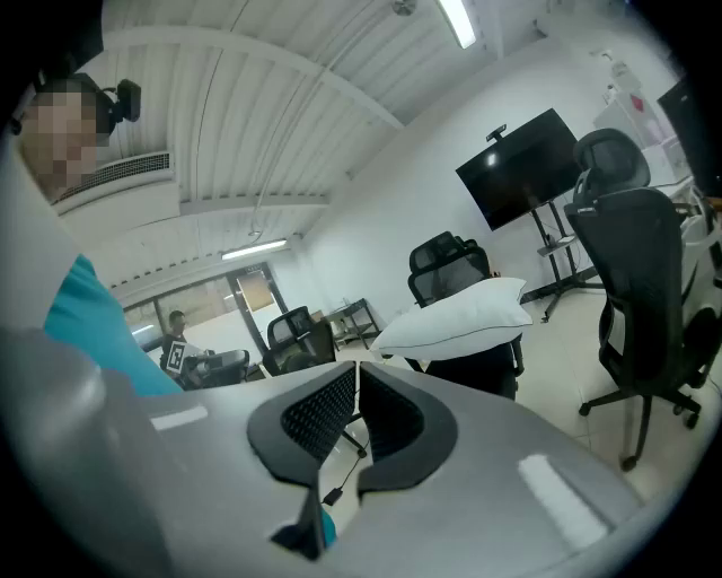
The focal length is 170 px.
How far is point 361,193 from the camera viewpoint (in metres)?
2.565

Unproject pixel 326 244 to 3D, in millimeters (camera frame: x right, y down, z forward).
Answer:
(-708, -833, 3434)

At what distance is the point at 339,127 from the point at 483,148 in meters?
1.692

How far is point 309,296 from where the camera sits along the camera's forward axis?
3977mm

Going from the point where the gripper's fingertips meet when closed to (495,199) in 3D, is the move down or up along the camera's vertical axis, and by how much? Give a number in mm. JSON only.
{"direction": "up", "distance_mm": 839}

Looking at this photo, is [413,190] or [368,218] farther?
[368,218]

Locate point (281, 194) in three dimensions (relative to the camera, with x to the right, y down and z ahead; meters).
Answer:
(-1.248, -1.415, 2.360)

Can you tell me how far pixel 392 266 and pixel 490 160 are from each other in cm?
187.5

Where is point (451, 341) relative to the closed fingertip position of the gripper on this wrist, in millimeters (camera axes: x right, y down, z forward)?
(309, 136, 405)

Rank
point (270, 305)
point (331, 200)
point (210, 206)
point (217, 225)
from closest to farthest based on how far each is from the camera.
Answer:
point (210, 206) → point (217, 225) → point (331, 200) → point (270, 305)

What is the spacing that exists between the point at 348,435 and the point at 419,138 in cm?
318.2

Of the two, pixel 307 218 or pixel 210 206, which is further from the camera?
pixel 307 218

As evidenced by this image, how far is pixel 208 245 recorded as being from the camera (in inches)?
93.32

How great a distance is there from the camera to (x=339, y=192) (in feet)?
9.283

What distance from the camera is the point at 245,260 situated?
340.4cm

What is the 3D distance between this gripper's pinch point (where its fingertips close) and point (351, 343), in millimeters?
3651

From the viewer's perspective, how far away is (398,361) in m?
2.072

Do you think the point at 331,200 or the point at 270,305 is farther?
the point at 270,305

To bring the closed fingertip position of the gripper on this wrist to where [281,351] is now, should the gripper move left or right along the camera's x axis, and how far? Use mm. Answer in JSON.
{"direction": "left", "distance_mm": 428}

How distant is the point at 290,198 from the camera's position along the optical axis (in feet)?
8.140

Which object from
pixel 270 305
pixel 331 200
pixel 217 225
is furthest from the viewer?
pixel 270 305

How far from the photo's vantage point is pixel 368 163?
7.596ft

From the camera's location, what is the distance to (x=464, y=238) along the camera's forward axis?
6.052ft

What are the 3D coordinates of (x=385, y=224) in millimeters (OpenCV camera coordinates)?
(371, -921, 2492)

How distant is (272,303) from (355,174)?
3.167 metres

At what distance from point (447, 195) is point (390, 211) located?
2.714 ft

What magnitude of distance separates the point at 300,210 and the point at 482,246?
3058 mm
